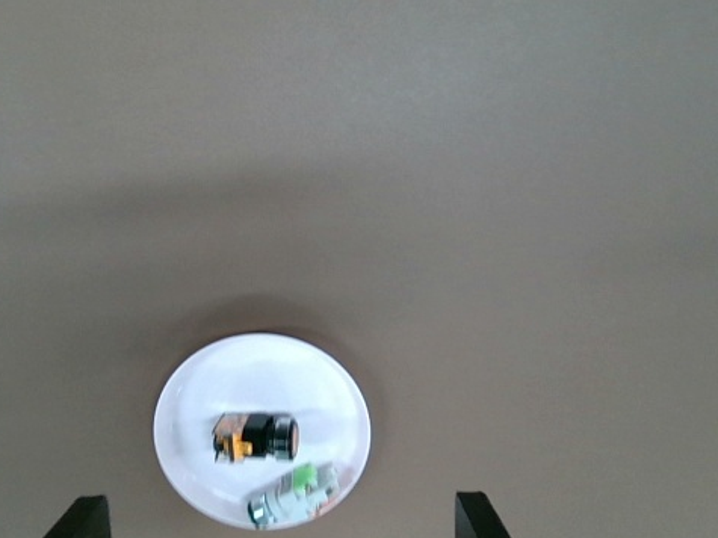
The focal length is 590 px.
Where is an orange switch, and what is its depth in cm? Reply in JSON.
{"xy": [254, 435], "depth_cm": 47.8}
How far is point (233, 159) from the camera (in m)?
0.453
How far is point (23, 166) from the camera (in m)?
0.452
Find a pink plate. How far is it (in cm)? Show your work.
Position in the image: (198, 396)
Edges: (153, 431), (371, 431)
Size in pixels = 371 - 153 = 218 px
Actual size ≈ 18.6 cm
Depth = focal length · actual size / size in pixels = 590 · 18.6 / 218 = 50.3 cm
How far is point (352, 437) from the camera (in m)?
0.509
